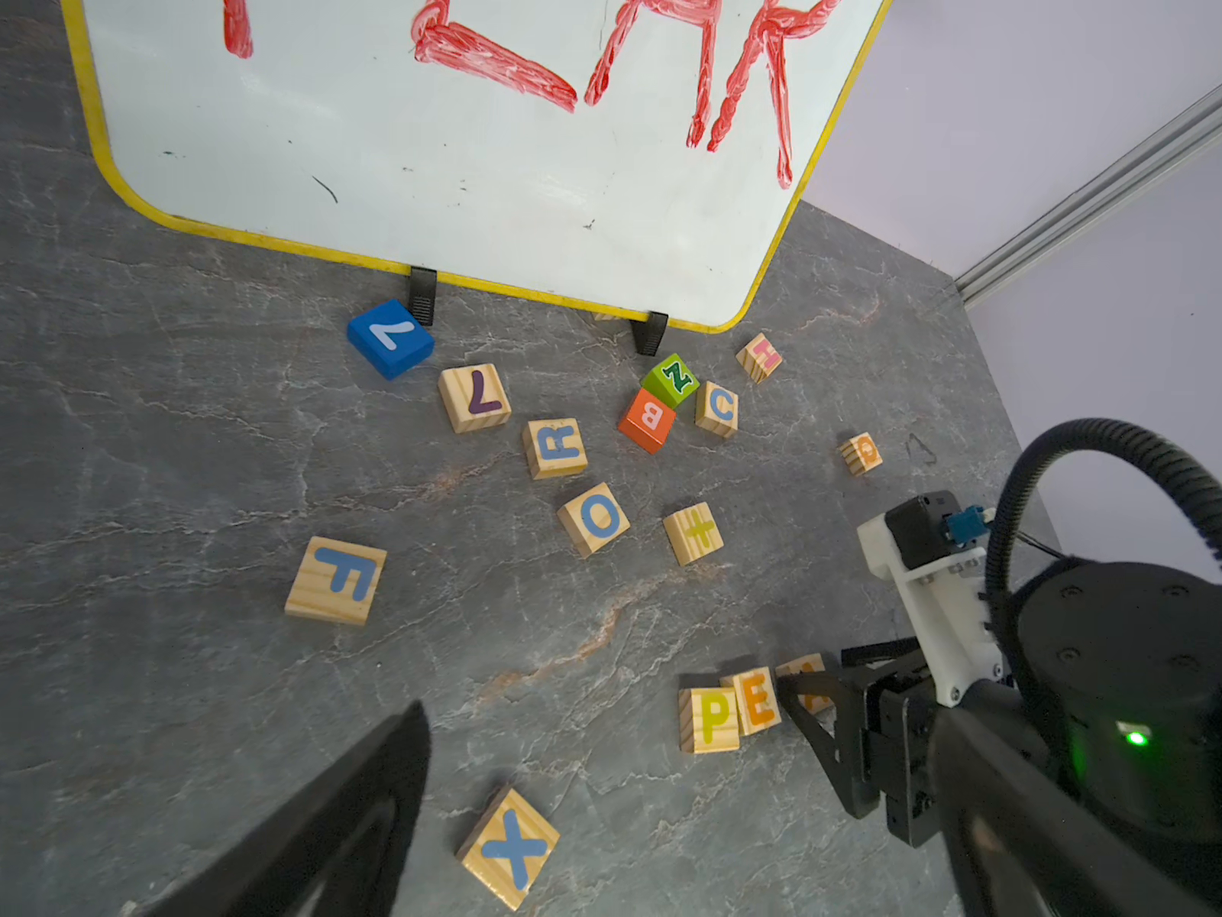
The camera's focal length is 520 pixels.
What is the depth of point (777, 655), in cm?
34.8
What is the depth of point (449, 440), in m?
0.28
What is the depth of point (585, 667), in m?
0.28
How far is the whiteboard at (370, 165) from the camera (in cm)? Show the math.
Actual size ≈ 36.4 cm
Opposite edges: (100, 165), (809, 165)
Size in the image = 809 − 100 = 709 px
Depth = focal length × actual size ÷ size in the image = 520 × 36.4 ÷ 709 = 26.7 cm
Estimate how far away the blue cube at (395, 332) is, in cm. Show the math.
Actual size ≈ 3.1 cm
Opposite edges: (368, 358), (413, 317)
Size in the image = √((413 − 368)² + (358 − 317)²) = 61 px
Depth = focal length × actual size ÷ size in the image = 520 × 3.1 ÷ 61 = 26.4 cm
